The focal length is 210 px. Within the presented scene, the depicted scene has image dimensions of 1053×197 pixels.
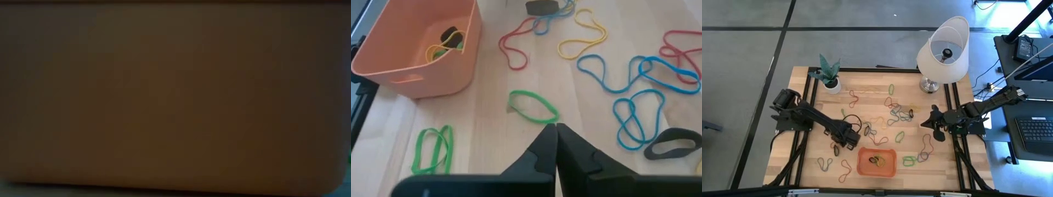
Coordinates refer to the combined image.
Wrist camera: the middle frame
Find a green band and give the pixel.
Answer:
[533, 107]

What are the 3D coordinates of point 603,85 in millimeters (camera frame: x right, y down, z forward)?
(99, -17, 265)

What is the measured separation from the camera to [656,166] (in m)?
0.20

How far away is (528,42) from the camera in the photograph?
340mm

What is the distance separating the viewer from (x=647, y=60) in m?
0.27

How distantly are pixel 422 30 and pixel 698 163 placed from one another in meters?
0.47

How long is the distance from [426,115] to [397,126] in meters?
0.04

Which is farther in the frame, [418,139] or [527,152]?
[418,139]

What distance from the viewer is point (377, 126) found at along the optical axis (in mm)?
315

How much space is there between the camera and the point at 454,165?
25.3 centimetres

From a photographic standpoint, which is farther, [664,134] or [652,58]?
[652,58]

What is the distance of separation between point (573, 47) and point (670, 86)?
14.0cm

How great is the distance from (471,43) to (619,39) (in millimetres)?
222

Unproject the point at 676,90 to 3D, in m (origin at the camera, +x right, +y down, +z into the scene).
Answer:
(0.179, -0.009, 0.239)

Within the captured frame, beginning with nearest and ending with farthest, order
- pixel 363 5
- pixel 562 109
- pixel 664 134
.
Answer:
pixel 664 134 < pixel 562 109 < pixel 363 5

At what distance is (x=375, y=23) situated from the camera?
0.32 metres

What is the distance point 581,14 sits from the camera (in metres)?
0.35

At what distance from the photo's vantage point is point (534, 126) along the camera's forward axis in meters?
0.26
